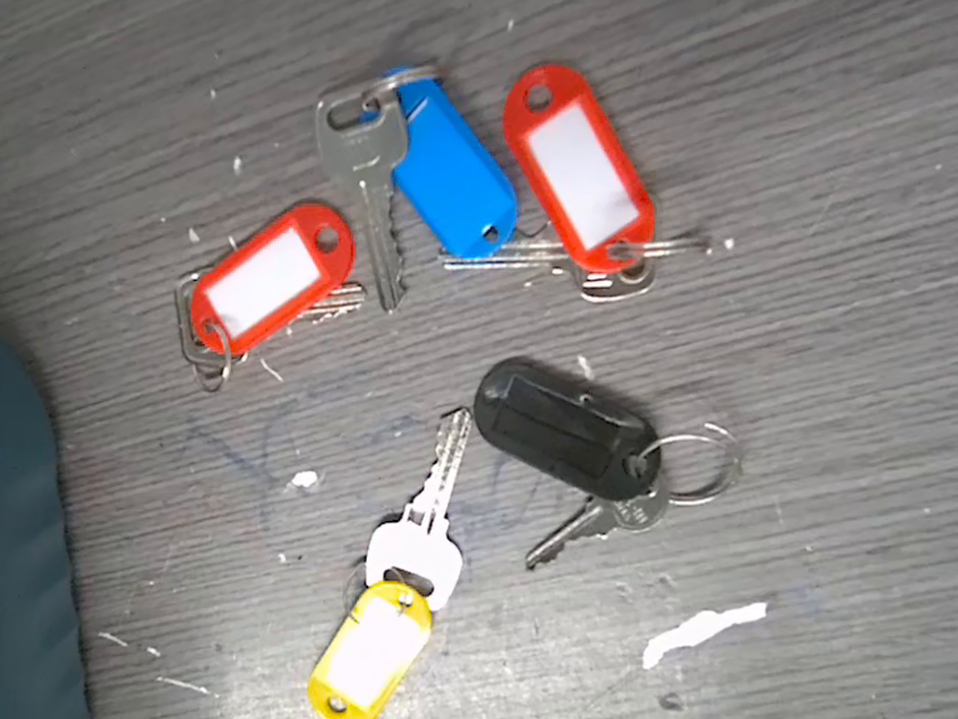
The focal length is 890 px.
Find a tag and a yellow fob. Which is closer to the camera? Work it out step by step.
Tag: at (586, 184), depth ~ 21.2 cm
Yellow fob: at (375, 645), depth ~ 25.0 cm
Depths: 21.2 < 25.0
Answer: tag
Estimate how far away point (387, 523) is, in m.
0.247
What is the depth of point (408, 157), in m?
0.219
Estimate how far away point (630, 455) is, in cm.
22.3
